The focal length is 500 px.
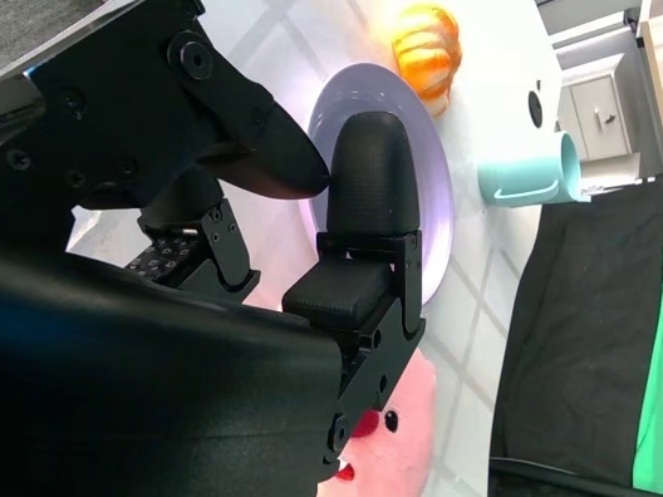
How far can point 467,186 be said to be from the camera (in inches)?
21.33

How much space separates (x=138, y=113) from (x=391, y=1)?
1.448 feet

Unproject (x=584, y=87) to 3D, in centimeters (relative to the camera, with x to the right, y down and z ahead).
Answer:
(90.5, -57.7, 171.3)

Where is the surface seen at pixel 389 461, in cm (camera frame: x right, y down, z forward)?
(2.7, 9.9, 23.2)

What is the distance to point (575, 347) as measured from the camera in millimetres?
861

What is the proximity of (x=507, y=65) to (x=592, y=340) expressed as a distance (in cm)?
50.6

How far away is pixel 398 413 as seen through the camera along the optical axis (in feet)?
0.80

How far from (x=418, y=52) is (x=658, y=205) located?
0.83 m

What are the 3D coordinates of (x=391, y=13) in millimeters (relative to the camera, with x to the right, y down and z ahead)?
(56, -221, 456)

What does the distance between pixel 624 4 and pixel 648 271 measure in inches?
52.87

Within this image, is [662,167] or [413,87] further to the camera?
[662,167]

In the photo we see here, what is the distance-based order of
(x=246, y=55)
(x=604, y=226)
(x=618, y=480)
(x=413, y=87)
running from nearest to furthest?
(x=246, y=55) < (x=413, y=87) < (x=618, y=480) < (x=604, y=226)

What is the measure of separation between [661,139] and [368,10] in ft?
5.88

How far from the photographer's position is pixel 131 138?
0.261 feet

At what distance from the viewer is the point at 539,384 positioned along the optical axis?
2.773 feet

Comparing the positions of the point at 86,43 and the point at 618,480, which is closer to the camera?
the point at 86,43

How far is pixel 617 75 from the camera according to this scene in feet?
5.47

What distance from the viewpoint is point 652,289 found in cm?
88.1

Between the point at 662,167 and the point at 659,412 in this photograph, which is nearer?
the point at 659,412

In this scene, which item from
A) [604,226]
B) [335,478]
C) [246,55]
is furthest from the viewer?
[604,226]

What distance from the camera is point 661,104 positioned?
1.68 meters

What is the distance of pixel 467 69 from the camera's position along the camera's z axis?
0.57m

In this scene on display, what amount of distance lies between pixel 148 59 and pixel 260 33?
10.69 inches
